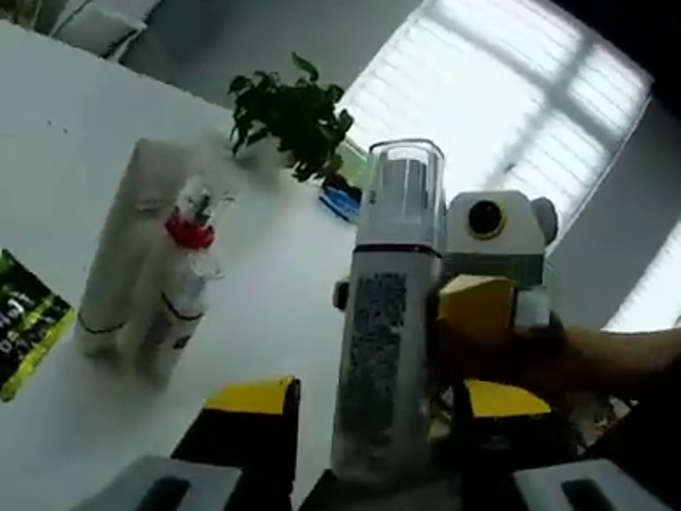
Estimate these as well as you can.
[request] So how far away from us is the spot at pixel [151, 160] in this picture?
(A) 0.2 m
(B) 0.3 m
[reply] (A)
[request] So how far away from us is the spot at pixel [222, 100] in this picture?
(A) 5.8 m
(B) 0.6 m
(C) 2.7 m
(D) 1.3 m
[reply] (C)
[request] So how far away from us is the spot at pixel [374, 350] in this picture?
(A) 0.5 m
(B) 0.2 m
(C) 0.1 m
(D) 0.3 m
[reply] (C)
[request] So how far away from us is the spot at pixel [441, 4] in this picture?
(A) 2.2 m
(B) 1.2 m
[reply] (A)
[request] So how far away from us is the spot at pixel [100, 294] in this picture?
(A) 0.2 m
(B) 0.3 m
(C) 0.5 m
(D) 0.8 m
[reply] (A)
[request] So how far away from us is the spot at pixel [553, 23] in this picture?
(A) 1.9 m
(B) 1.2 m
[reply] (A)
[request] the depth at the spot at pixel [627, 157]?
(A) 3.8 m
(B) 1.8 m
[reply] (B)
